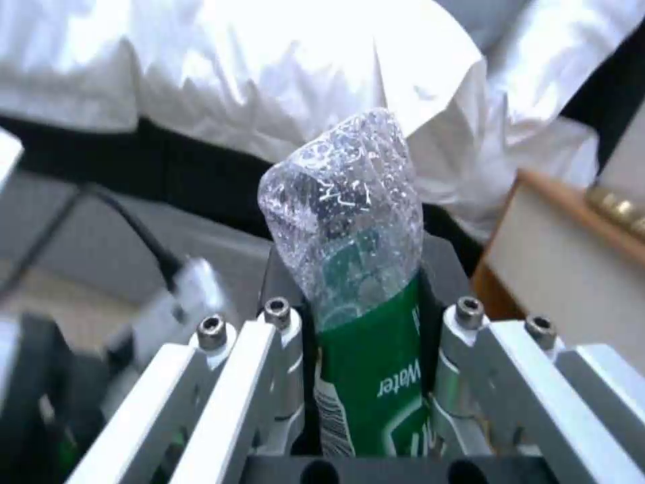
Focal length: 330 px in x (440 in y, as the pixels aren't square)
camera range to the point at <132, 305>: 703 millimetres
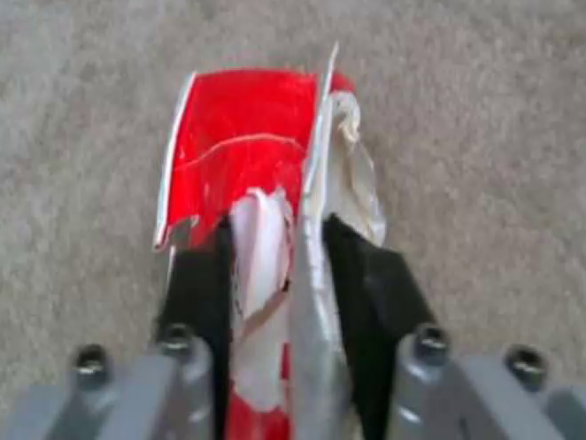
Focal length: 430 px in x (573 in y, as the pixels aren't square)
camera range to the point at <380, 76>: 202 millimetres
